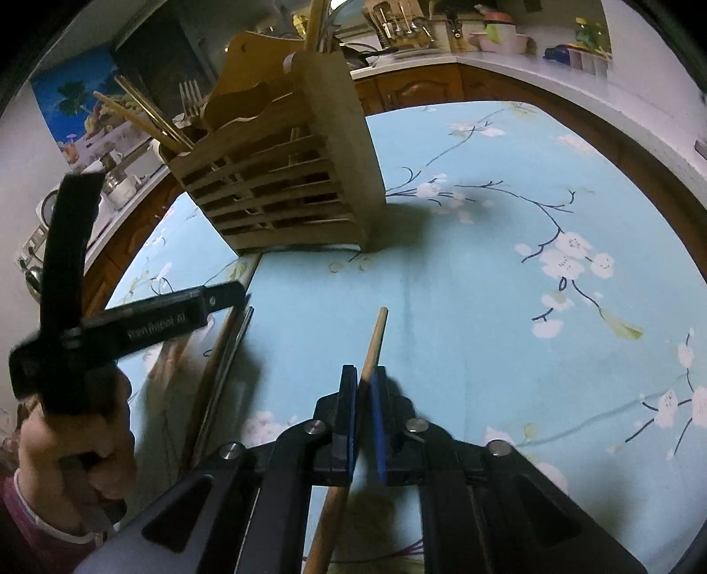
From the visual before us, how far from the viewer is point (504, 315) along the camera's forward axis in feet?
0.413

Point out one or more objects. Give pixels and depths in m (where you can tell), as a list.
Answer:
- fork (190, 100): 0.154 m
- tablecloth (486, 309): 0.132 m
- wooden chopstick (374, 337): 0.144 m
- cluttered counter (515, 65)
- wooden utensil caddy (309, 176): 0.151 m

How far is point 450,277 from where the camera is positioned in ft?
0.497

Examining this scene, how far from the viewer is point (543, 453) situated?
0.082 metres

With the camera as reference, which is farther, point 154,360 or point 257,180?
point 154,360

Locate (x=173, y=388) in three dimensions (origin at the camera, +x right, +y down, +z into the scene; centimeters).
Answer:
(-14.3, 6.6, 16.8)

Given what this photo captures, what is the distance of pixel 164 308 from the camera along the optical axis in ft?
0.338

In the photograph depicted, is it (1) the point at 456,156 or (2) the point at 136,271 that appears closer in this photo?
(1) the point at 456,156

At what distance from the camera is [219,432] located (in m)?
0.135

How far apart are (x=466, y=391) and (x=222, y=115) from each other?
0.212 meters

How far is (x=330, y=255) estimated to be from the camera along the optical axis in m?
0.196

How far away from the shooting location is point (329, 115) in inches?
4.81

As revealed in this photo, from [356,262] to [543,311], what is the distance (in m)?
0.122

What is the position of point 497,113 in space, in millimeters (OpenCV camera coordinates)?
(203, -279, 290)

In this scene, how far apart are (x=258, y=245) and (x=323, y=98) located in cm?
14.0

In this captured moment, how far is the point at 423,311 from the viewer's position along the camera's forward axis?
144mm

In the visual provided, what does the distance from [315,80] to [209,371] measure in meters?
0.193

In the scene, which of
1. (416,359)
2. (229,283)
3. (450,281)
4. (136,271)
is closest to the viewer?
(416,359)
